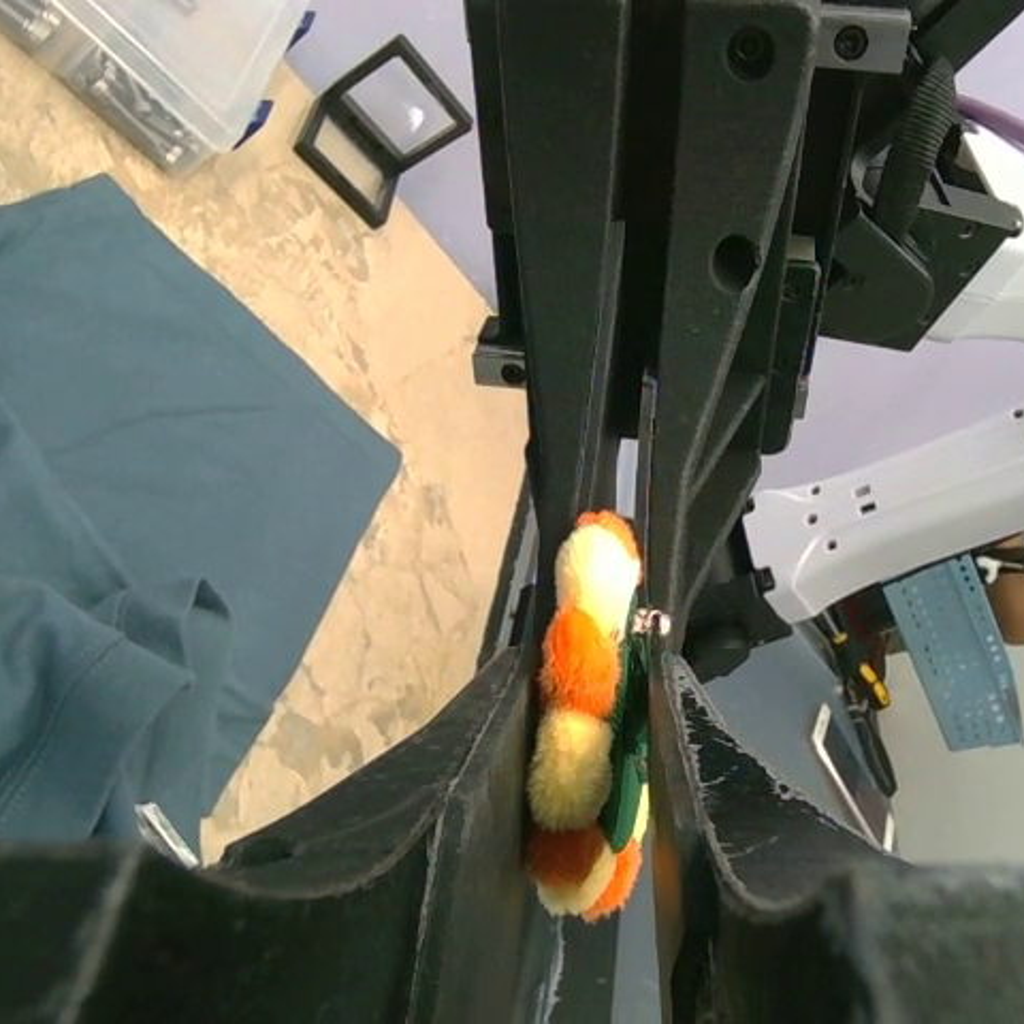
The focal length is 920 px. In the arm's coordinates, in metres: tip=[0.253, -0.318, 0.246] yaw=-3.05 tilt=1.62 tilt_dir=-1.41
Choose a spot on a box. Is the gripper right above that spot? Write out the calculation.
Box: pixel (165, 62)
Going straight down, the gripper lands at: (593, 668)
Error right in the picture ≈ -0.114 m
Error up in the picture ≈ 0.367 m
Picture right, in the arm's axes = (cos(yaw), sin(yaw)) = (cos(-3.05), sin(-3.05)) = (-0.996, -0.091)
Picture up, in the arm's axes = (-sin(yaw), cos(yaw)) = (0.091, -0.996)
Move = error right × picture right + error up × picture up = -0.114 × (-0.996, -0.091) + 0.367 × (0.091, -0.996) = (0.147, -0.355) m
New position = tip + move = (0.253, -0.318) + (0.147, -0.355) = (0.400, -0.673) m
Length of the move = √(0.147² + (-0.355)²) = 0.384 m
Lined up (within 0.02 m)? 0.384 ≥ 0.02, so no
